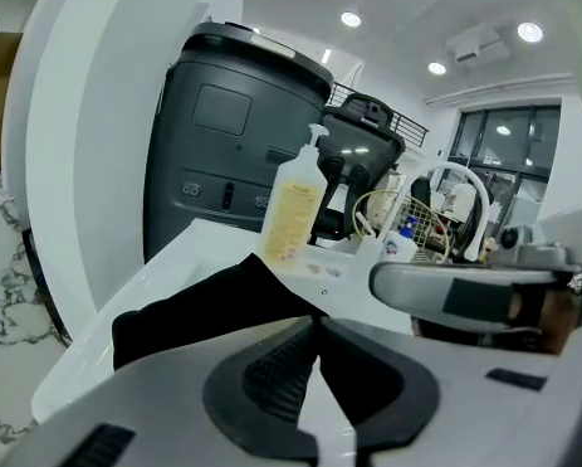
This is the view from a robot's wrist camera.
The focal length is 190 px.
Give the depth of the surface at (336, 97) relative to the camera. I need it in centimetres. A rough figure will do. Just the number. 484
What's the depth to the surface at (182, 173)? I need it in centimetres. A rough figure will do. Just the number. 53
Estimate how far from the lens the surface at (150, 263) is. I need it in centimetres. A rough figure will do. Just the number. 28
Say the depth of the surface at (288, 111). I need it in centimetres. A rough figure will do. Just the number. 54
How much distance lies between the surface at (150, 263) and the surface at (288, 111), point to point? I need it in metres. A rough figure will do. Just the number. 0.55
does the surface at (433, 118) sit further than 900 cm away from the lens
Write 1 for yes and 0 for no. 0
